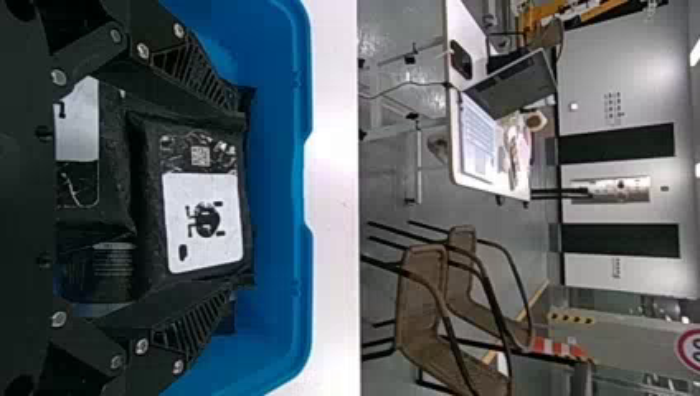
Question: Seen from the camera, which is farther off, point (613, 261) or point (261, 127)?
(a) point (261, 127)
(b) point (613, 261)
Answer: (b)

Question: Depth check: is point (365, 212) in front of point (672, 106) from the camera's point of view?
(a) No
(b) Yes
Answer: (b)

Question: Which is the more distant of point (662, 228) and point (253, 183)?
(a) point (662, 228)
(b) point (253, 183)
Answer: (a)

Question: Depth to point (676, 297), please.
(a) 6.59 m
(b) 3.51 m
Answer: (a)

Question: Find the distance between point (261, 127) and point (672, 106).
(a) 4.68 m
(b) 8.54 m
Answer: (b)

